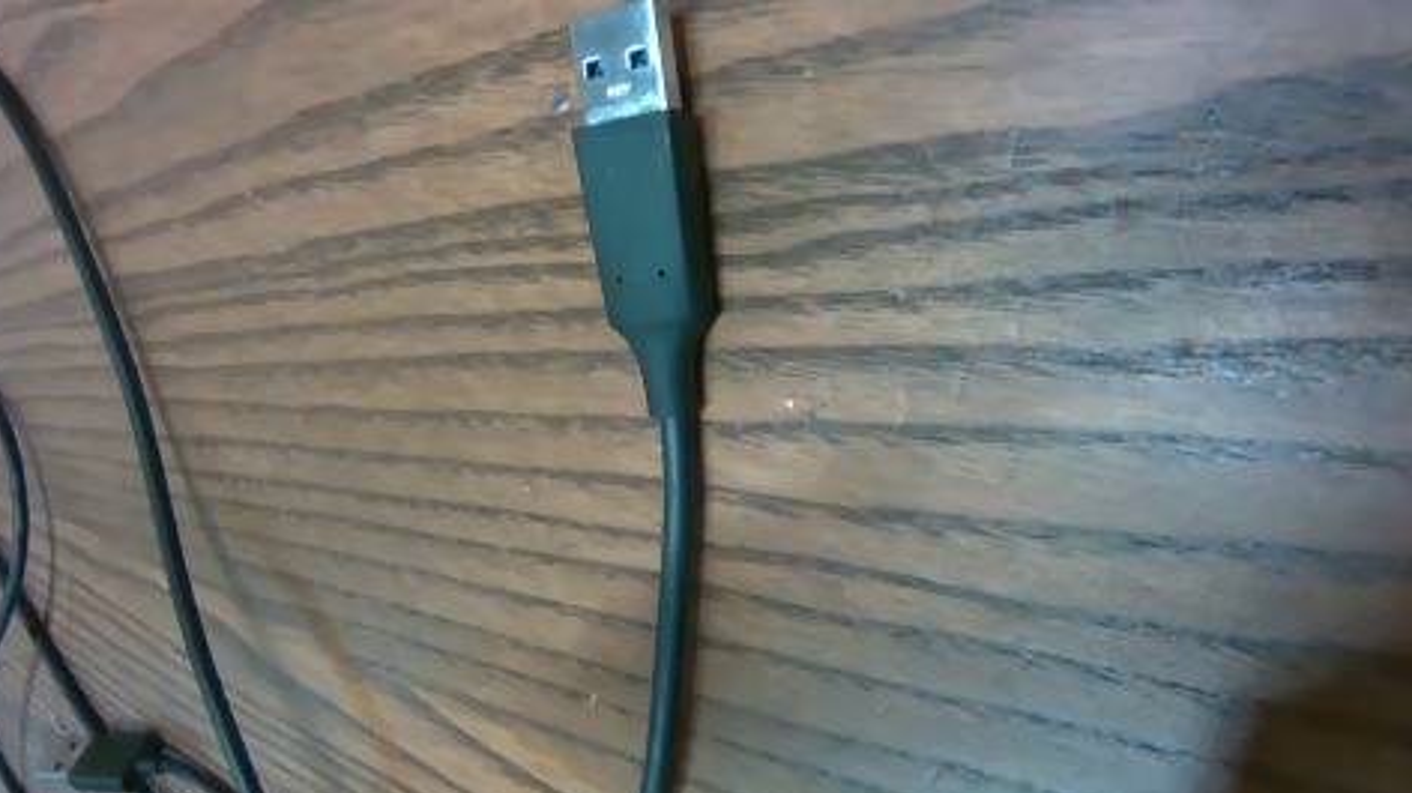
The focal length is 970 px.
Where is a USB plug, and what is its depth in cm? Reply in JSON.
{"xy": [641, 139], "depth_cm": 11.5}
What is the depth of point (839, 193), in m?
0.112
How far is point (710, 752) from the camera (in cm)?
14.2
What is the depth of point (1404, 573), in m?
0.088
